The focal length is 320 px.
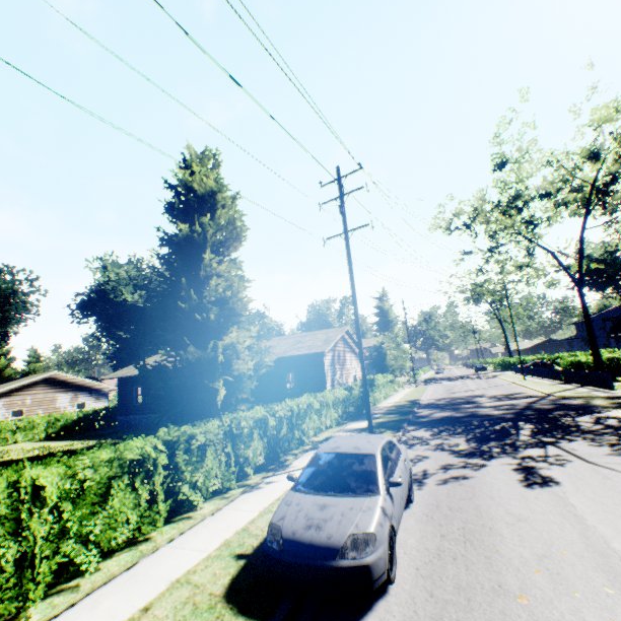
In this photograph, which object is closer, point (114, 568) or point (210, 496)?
point (114, 568)

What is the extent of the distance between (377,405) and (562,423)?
1399 centimetres

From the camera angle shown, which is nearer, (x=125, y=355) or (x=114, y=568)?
(x=114, y=568)

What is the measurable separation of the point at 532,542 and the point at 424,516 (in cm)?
192

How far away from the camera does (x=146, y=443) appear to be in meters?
7.36

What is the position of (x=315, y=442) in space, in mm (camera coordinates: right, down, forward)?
(197, 6173, 15004)

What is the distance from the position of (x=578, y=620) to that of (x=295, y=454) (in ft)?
34.1

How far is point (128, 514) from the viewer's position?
650cm

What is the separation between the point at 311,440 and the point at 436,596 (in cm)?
1150

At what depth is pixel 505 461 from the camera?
9812 mm

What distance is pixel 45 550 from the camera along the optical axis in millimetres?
5183

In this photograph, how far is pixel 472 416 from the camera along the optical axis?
17.9 meters

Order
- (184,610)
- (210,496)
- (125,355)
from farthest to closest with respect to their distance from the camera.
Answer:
(125,355), (210,496), (184,610)

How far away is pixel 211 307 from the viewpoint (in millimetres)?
22169

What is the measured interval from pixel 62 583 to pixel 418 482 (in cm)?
793

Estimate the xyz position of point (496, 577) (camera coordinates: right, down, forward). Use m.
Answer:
(2.69, 3.88, 4.68)

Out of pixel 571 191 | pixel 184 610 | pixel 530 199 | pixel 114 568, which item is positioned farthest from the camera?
pixel 530 199

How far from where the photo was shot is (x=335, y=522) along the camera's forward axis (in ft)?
15.7

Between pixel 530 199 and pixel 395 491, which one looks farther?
pixel 530 199

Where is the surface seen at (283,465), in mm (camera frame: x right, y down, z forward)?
(-957, 5455, 11330)

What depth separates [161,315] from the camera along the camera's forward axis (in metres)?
20.9

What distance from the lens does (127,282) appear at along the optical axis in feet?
144

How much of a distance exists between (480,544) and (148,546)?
252 inches
